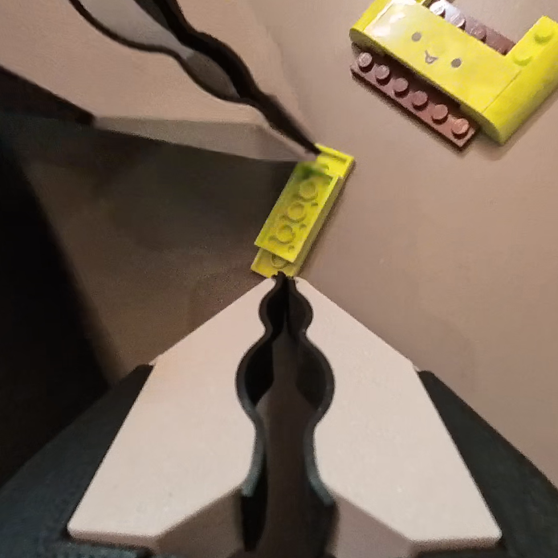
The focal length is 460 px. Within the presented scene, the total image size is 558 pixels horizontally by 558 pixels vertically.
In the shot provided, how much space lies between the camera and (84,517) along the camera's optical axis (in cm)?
6.4

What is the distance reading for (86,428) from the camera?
0.079 metres

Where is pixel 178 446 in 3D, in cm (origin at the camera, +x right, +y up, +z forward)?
(-1.7, -2.9, 7.5)

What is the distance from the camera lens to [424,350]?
13.7 centimetres

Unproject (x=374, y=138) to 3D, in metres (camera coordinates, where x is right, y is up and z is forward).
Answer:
(0.032, 0.045, 0.157)

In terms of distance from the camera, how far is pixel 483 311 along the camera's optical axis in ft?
0.435

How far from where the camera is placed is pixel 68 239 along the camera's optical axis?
201 millimetres

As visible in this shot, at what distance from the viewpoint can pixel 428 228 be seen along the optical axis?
14.4 cm

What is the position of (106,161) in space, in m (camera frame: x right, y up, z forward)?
(-0.072, 0.047, 0.201)

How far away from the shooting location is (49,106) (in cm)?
12.0

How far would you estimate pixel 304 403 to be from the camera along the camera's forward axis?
147mm

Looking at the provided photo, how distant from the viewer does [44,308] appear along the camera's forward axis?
0.565ft
